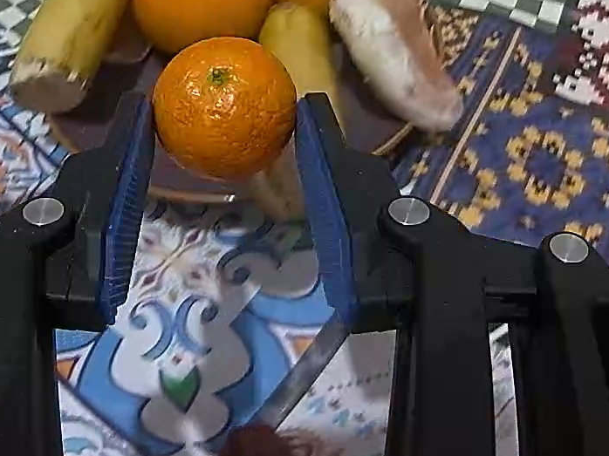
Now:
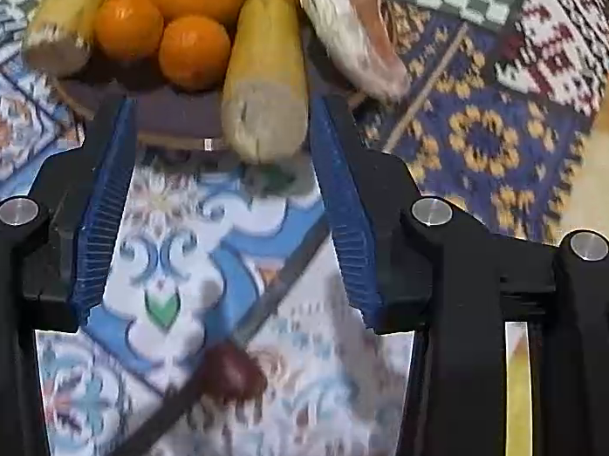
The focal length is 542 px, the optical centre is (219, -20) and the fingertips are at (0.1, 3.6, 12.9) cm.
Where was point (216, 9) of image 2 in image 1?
[232, 29]
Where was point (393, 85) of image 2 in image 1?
[446, 114]
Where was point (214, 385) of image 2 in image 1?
out of view
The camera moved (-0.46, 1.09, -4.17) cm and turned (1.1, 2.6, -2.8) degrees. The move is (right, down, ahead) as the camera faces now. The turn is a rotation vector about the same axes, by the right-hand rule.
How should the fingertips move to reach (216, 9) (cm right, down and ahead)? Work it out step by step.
Same point in image 1: (232, 29)
Lens distortion: small
With the camera's turn undone = (232, 29) rotated by (-1.1, -2.6, 2.8) degrees = (205, 39)
Parallax in y = 39 - 9 = 30 px
Pixels from centre = 39 - (-20) = 59 px
Depth = (focal length * move down - pixels from centre * move ahead) / parallax = (542 * 1.09 - 59 * (-4.17)) / 30 = (590.78 - (-246.03)) / 30 = 836.81 / 30 = 27.9 cm
Right of the camera = (x - centre x) * depth / focal length = (216 - 219) * 27.9 / 542 = -0.2 cm
Down from the camera = (y - centre y) * depth / focal length = (9 - (-20)) * 27.9 / 542 = 1.5 cm
From the fingertips = (right, down, depth) - fingertips = (-0.2, 1.5, 27.9) - (0.1, 3.6, 12.9) = (-0.3, -2.1, 15.0) cm
Would the fingertips close on that exact spot? no
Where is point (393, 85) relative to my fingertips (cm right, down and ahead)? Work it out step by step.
Same point in image 1: (446, 114)
Lens distortion: too large to triangulate
Depth: about 23.3 cm
Right of the camera: about 7.9 cm
Down from the camera: about 4.7 cm
From the fingertips = (right, down, depth) - fingertips = (7.9, 4.7, 23.3) - (0.1, 3.6, 12.9) = (7.8, 1.1, 10.4) cm
Would the fingertips close on that exact spot? no
